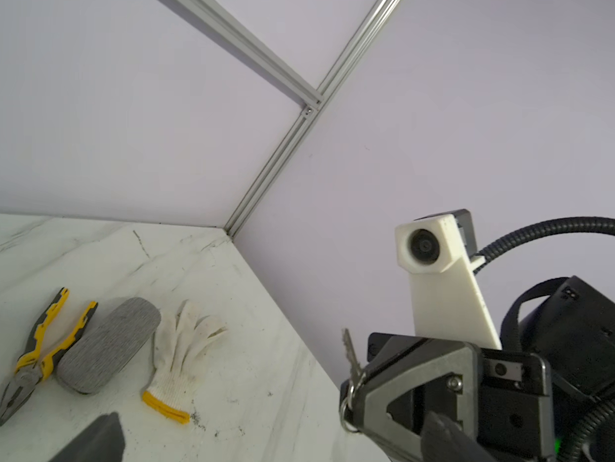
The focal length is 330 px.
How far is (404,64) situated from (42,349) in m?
0.780

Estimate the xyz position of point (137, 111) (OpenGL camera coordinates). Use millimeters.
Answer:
(-280, 181, -527)

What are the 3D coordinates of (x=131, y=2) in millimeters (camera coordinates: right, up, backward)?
(-233, 278, -428)

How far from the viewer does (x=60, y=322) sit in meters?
0.397

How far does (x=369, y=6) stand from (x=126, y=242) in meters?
0.664

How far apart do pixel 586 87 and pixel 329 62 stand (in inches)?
17.95

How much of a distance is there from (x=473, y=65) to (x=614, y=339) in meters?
0.594

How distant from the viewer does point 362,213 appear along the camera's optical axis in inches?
30.38

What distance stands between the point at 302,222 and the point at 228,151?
0.242 meters

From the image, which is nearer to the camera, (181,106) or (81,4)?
(81,4)

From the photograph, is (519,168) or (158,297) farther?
(519,168)

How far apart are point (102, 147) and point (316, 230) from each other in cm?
48.0

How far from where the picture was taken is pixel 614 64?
591 millimetres

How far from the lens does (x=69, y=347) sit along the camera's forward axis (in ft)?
1.227

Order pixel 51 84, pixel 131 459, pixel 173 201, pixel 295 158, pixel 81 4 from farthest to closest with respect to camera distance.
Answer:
1. pixel 295 158
2. pixel 173 201
3. pixel 51 84
4. pixel 81 4
5. pixel 131 459

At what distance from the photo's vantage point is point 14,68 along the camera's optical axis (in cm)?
38.3

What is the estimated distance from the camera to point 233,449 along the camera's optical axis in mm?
441

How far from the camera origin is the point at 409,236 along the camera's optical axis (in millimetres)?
224

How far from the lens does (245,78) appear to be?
0.641 meters

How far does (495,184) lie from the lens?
66.0 cm

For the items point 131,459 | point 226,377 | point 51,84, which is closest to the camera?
point 131,459

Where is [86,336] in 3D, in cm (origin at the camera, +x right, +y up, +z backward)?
(-27.2, -12.1, -38.0)

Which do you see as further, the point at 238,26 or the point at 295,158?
the point at 295,158
